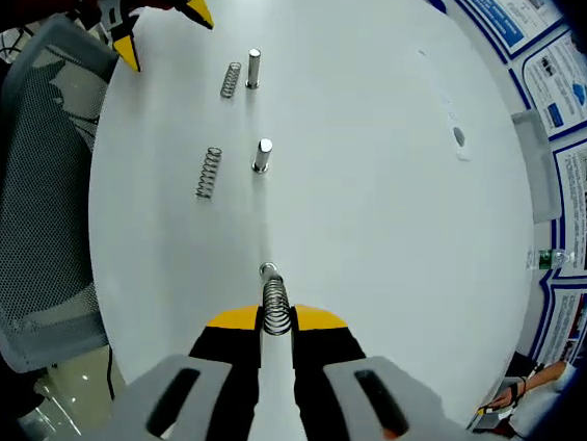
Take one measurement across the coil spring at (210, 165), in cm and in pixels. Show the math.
True size ≈ 5.5 cm
Edges: (202, 197), (215, 147)
Size in pixels = √((215 - 202)² + (197 - 147)²) = 52 px
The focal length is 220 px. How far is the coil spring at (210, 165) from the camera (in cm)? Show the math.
Distance from the camera = focal length · true size / size in pixels = 220 · 5.5 / 52 = 23.3 cm
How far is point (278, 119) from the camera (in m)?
0.241
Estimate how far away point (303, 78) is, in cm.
25.6
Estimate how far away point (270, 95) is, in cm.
24.5
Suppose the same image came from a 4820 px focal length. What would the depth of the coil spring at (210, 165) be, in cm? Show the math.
Distance from the camera = focal length · true size / size in pixels = 4820 · 5.5 / 52 = 509.8 cm
